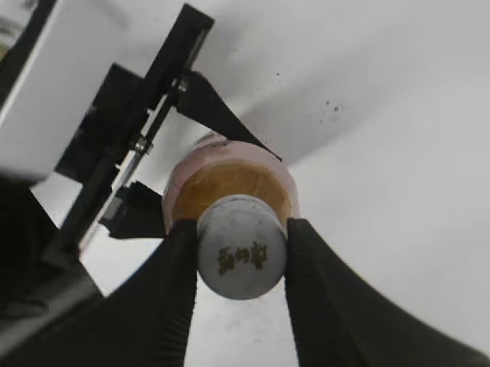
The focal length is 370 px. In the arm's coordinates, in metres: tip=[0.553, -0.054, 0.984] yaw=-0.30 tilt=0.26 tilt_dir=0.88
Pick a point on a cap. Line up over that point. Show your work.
Cap: pixel (241, 256)
Where the gripper would land: (243, 247)
Offset right in the picture ≈ -0.002 m
Offset up in the picture ≈ 0.002 m
Picture right, in the arm's axes = (cos(yaw), sin(yaw)) = (cos(-0.30), sin(-0.30)) = (0.955, -0.296)
Picture up, in the arm's axes = (-sin(yaw), cos(yaw)) = (0.296, 0.955)
Move = offset right × picture right + offset up × picture up = -0.002 × (0.955, -0.296) + 0.002 × (0.296, 0.955) = (-0.001, 0.003) m
Target = tip + move = (0.553, -0.054) + (-0.001, 0.003) = (0.552, -0.051) m
Length of the move = √((-0.001)² + 0.003²) = 0.003 m
Lined up already (within 0.02 m)? 0.003 < 0.02, so yes
